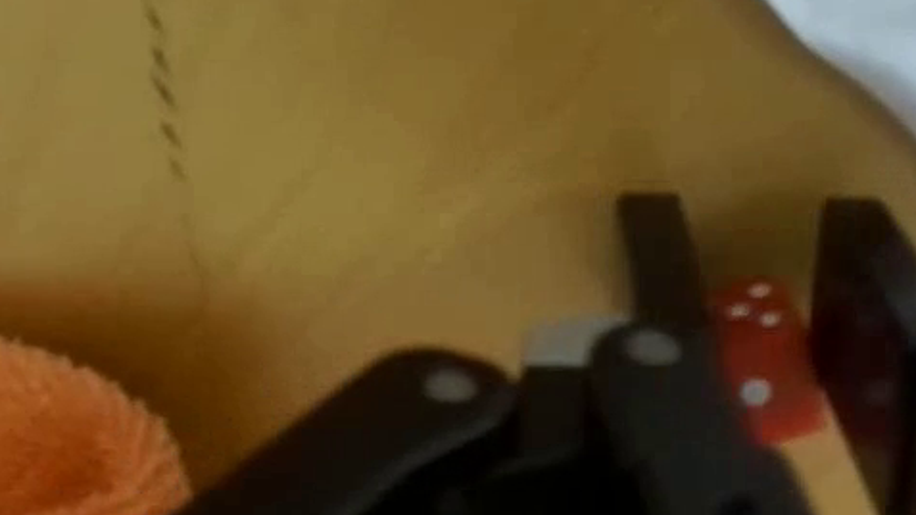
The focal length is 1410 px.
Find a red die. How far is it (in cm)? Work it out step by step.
Position in the image: (765, 356)
Edge pixels: (746, 279), (789, 441)
Size in the image = sqrt((789 - 746)^2 + (441 - 279)^2) = 168 px
Physical size: about 2.0 cm
Depth = focal length * physical size / size in the image = 1410 * 2.0 / 168 = 16.8 cm
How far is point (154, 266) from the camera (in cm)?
17.7
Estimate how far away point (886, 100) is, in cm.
16.7
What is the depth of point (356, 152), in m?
0.172
